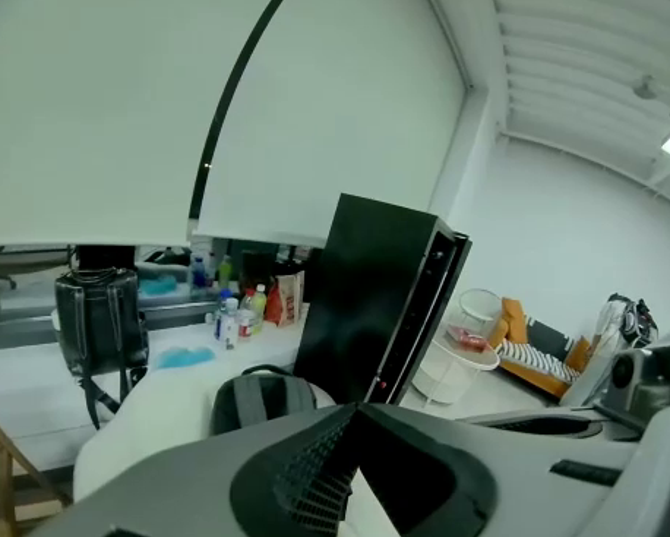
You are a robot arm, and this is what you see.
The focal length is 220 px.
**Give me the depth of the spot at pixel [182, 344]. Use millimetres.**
From the lens, the spot at pixel [182, 344] is about 714 millimeters away.

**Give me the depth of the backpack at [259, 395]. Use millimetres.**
From the lens, the backpack at [259, 395] is about 502 millimeters away.

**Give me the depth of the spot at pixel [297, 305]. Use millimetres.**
From the lens, the spot at pixel [297, 305] is about 1072 millimeters away.

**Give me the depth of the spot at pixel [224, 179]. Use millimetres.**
From the lens, the spot at pixel [224, 179] is about 692 millimeters away.

